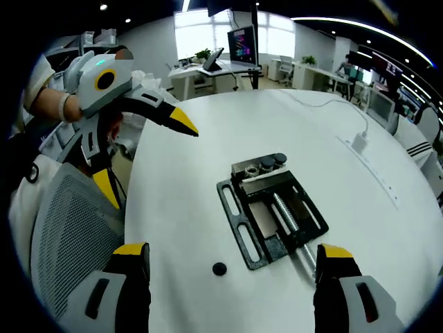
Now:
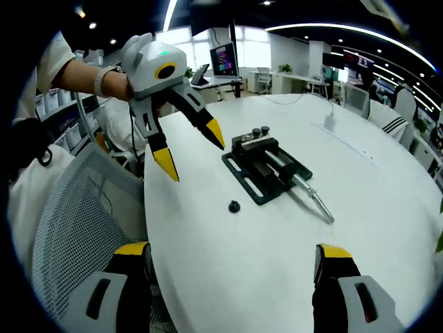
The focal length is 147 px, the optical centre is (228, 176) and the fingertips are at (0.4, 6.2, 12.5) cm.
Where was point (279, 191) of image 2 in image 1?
[281, 254]
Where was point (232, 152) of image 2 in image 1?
[230, 181]
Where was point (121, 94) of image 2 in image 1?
[76, 114]
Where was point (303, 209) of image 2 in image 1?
[303, 280]
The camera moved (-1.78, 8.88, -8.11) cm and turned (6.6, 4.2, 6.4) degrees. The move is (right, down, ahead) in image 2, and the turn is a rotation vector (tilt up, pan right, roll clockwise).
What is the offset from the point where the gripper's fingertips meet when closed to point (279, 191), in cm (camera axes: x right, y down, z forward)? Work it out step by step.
In image 1: (281, 254)
Lens distortion: too large to triangulate
Estimated depth ~ 23.6 cm
Right of the camera ~ 8.6 cm
Down from the camera ~ 2.5 cm
From the fingertips = (right, down, depth) - fingertips = (8.6, 2.5, 23.6) - (0.4, 6.2, 12.5) = (8.2, -3.7, 11.1) cm
Would the fingertips close on that exact spot? no
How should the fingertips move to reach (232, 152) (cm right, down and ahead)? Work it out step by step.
In image 1: (230, 181)
Lens distortion: small
Corrected for the turn = (230, 181) rotated by (-6.6, -4.2, -6.4) degrees = (221, 198)
Disparity in y = 198 - 152 = 46 px
Pixels from centre = 198 - 176 = 22 px
Depth = (focal length * move down - pixels from centre * move ahead) / disparity = (147 * 8.88 - 22 * (-8.11)) / 46 = (1305.36 - (-178.42)) / 46 = 1483.78 / 46 = 32.3 cm
Right of the camera = (x - centre x) * depth / focal length = (232 - 228) * 32.3 / 147 = 0.9 cm
Down from the camera = (y - centre y) * depth / focal length = (152 - 176) * 32.3 / 147 = -5.3 cm
From the fingertips = (right, down, depth) - fingertips = (0.9, -5.3, 32.3) - (0.4, 6.2, 12.5) = (0.5, -11.5, 19.8) cm
Would the fingertips close on that exact spot? no
